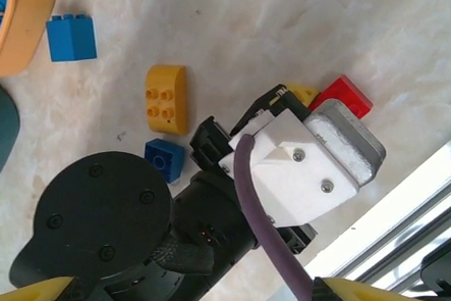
<question>If each object's y is its pixel distance from the top edge of the image, which is farther from zero, the blue lego seen at column 71, row 38 or the yellow lego seen at column 165, row 97?</question>
<answer>The yellow lego.</answer>
<question>Hauling the blue lego seen at column 71, row 38 over to the yellow lego seen at column 165, row 97, which side of the blue lego seen at column 71, row 38 is the trailing side, right or left?</question>
<answer>Left.</answer>
<question>Suppose someone rolled the yellow lego seen at column 165, row 97 directly at the blue lego seen at column 71, row 38. Would it head toward the left or right of the photo?</question>
<answer>Left.</answer>
